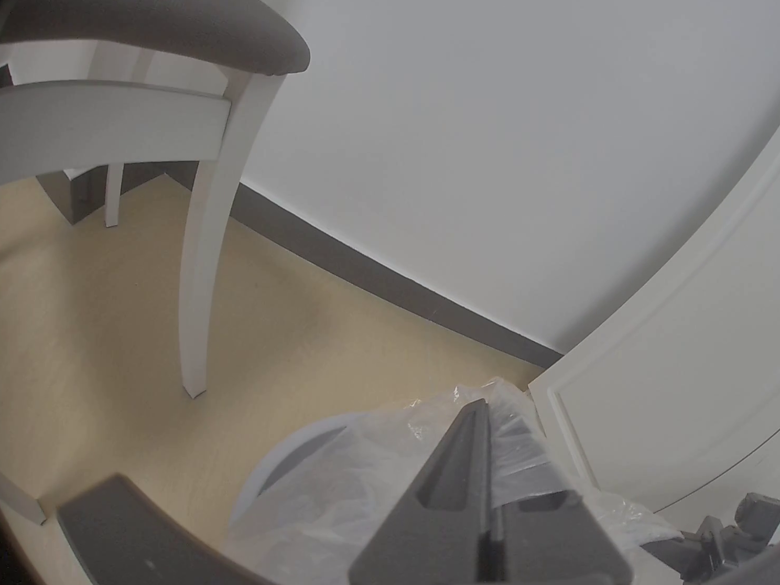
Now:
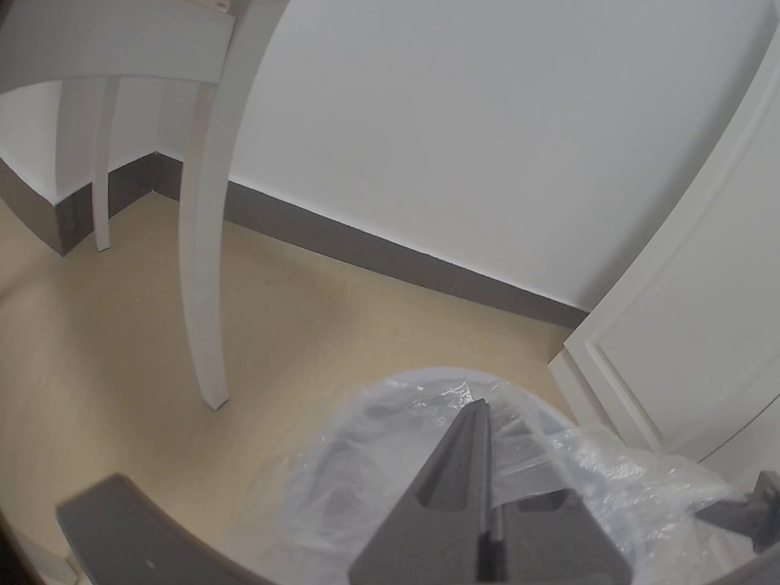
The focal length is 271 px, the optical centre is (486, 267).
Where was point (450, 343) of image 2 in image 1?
[419, 368]
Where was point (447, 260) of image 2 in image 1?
[430, 288]
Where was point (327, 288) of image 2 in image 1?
[312, 298]
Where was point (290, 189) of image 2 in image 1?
[293, 199]
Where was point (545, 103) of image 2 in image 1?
[546, 155]
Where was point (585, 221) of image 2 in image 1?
[570, 270]
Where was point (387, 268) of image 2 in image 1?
[372, 286]
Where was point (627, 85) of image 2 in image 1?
[630, 146]
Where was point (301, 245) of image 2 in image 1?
[295, 252]
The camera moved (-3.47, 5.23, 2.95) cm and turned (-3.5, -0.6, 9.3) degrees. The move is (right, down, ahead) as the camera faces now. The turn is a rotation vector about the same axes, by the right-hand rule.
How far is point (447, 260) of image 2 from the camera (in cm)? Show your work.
Match in image 1: (430, 288)
Lens distortion: small
Without the rotation = (430, 288) rotated by (3.5, 0.6, -9.3) degrees = (436, 280)
Disparity in y = 280 − 260 = 20 px
Pixels from centre = 280 − 267 = 13 px
Depth = (focal length × move down − pixels from centre × move ahead) / disparity = (271 × 5.23 − 13 × 2.95) / 20 = (1417.33 − 38.35) / 20 = 1378.98 / 20 = 68.9 cm
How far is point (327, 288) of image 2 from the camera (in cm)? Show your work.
Match in image 1: (312, 298)
Lens distortion: too large to triangulate
Depth by eye ≈ 50.5 cm
